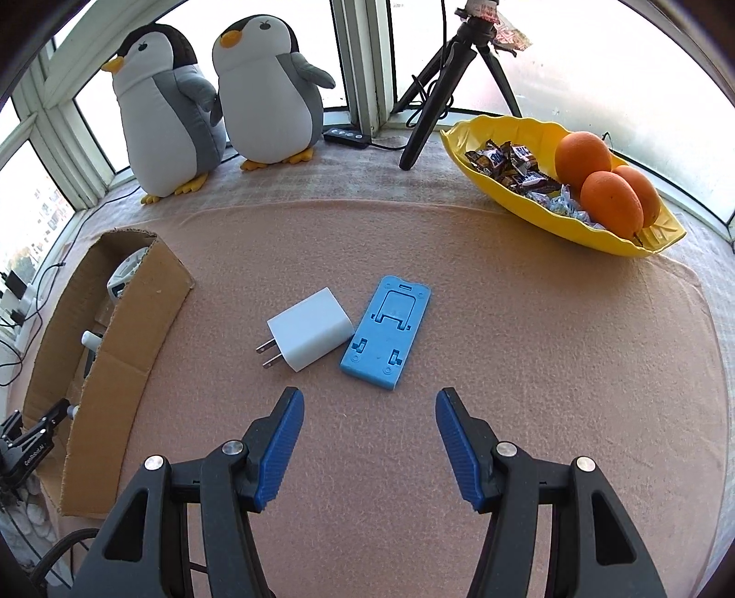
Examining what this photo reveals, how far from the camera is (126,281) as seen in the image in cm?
16.0

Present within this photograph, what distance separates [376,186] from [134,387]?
29.3 cm

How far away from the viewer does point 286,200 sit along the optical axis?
0.27m

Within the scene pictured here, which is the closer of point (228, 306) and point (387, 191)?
point (228, 306)

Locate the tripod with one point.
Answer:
[441,78]

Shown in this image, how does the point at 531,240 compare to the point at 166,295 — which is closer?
the point at 166,295

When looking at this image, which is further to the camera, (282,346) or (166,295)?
(166,295)

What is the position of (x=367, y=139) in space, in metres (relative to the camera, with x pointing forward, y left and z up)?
(0.306, 0.002, 0.226)

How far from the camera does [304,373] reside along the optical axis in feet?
0.59

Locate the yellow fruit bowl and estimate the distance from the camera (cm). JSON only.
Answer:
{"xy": [593, 235], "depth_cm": 15.4}

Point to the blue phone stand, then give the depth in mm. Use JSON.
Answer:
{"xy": [388, 331], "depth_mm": 181}

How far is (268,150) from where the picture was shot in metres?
0.29

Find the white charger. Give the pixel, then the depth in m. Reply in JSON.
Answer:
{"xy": [310, 336], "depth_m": 0.168}

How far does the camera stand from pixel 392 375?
0.17 m

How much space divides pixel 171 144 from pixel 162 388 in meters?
0.32

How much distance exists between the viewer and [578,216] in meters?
0.18

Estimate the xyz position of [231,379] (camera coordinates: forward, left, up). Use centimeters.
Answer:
(18.2, 9.8, -4.2)

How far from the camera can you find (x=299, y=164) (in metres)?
0.31

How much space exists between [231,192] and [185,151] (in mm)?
108

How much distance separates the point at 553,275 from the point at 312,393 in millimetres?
206

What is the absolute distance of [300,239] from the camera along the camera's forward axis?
0.24m

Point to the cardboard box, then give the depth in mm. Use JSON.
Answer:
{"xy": [133, 322], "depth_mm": 162}
